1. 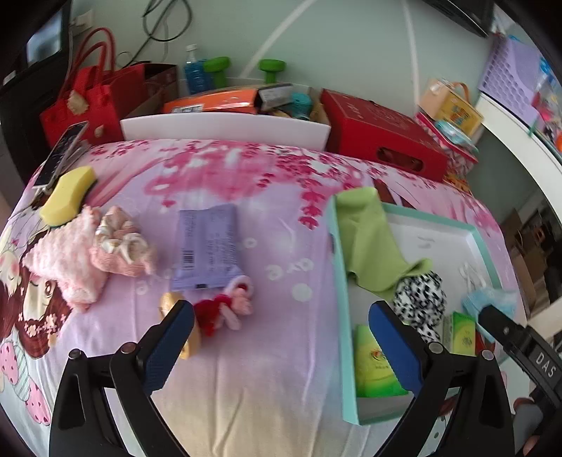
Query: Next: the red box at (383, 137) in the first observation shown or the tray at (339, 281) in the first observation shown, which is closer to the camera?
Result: the tray
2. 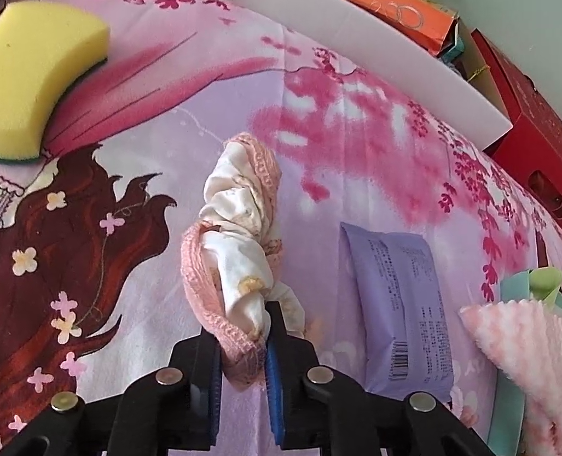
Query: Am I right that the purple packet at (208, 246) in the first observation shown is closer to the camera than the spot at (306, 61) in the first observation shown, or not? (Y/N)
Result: Y
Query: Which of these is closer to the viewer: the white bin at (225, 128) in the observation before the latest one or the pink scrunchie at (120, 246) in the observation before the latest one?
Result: the pink scrunchie
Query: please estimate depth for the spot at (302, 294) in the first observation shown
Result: about 8 in
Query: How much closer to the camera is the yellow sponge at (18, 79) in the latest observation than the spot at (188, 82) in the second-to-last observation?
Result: 13 in
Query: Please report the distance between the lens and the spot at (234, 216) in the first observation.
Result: about 9 in
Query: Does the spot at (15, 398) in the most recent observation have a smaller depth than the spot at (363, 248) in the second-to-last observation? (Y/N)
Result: Y
